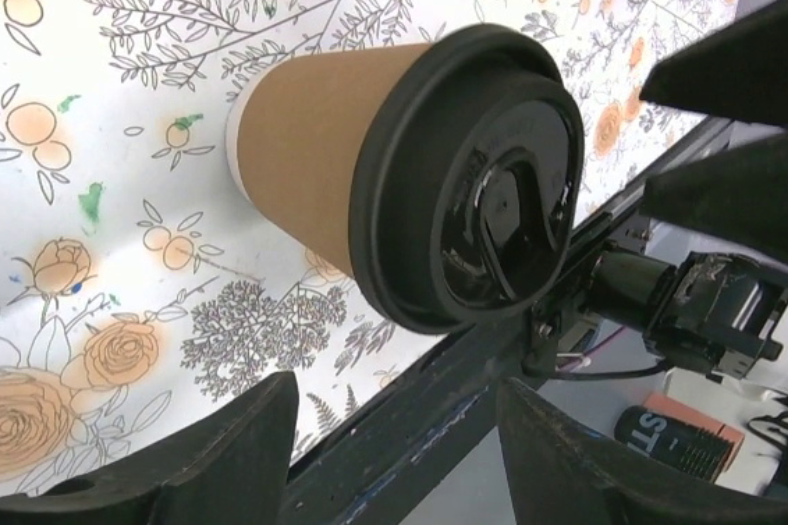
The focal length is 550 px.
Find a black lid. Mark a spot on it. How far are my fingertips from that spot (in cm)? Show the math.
Where the fingertips would meet: at (394, 388), depth: about 14.9 cm
Black lid: at (471, 163), depth: about 13.5 cm
Ahead = object depth - fingertip depth = 13.5 - 14.9 = -1.4 cm
Right of the fingertips: about 1.9 cm
Down from the fingertips: about -5.7 cm
Straight-line distance = sqrt(ahead^2 + right^2 + down^2) = sqrt((-1.4)^2 + 1.9^2 + (-5.7)^2) = 6.2 cm
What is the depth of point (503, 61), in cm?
14.2
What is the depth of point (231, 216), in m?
0.212
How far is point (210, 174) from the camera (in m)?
0.200
